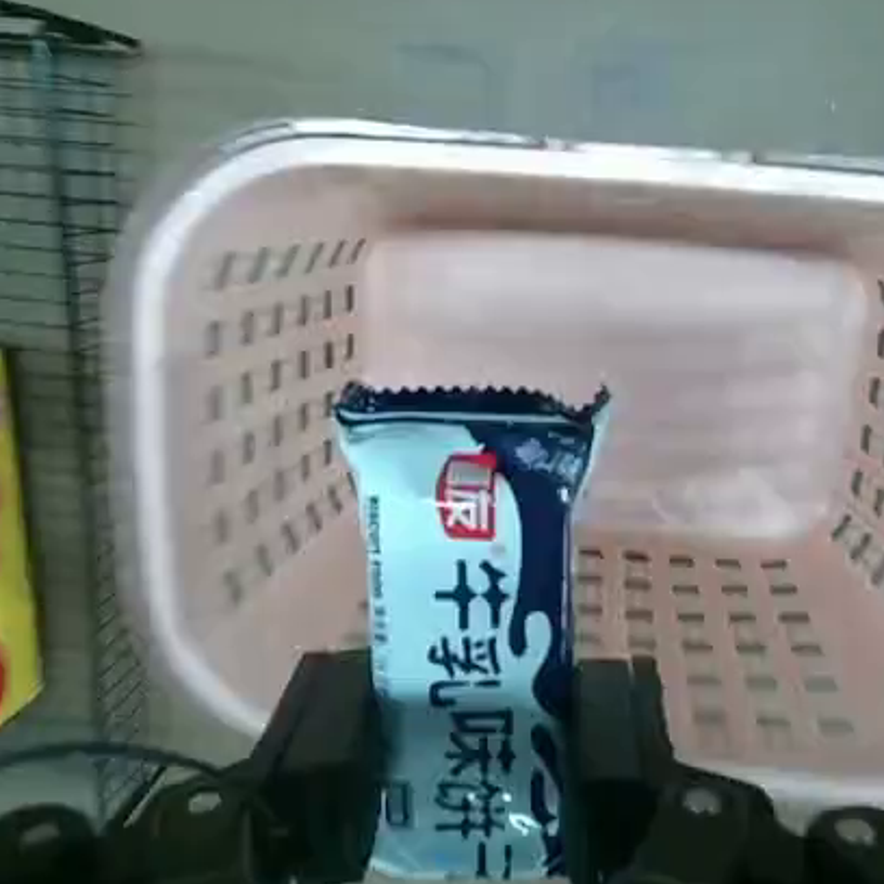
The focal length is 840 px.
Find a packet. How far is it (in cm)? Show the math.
Position in the image: (471, 640)
Endpoints: (456, 877), (470, 389)
Size in the image = sqrt((470 - 456)**2 + (877 - 389)**2) = 488 px
Physical size ~ 7.4 cm
Distance from the camera = focal length * physical size / size in the image = 840 * 7.4 / 488 = 12.7 cm
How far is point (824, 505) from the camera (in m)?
0.406
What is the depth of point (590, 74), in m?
0.374
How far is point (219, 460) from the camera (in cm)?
28.1
